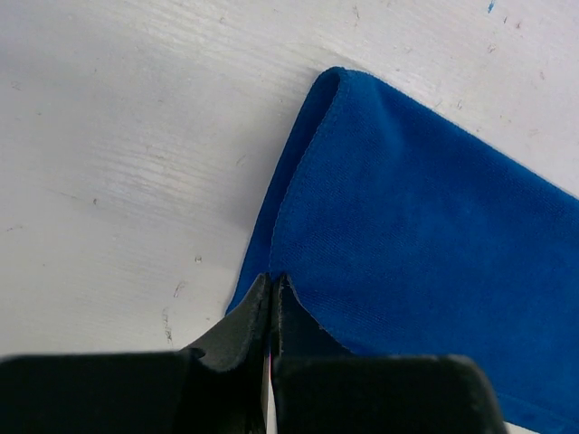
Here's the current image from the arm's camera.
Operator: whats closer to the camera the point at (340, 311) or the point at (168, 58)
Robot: point at (168, 58)
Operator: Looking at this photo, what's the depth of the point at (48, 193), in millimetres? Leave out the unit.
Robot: 179
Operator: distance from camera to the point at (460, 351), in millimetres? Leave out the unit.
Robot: 240
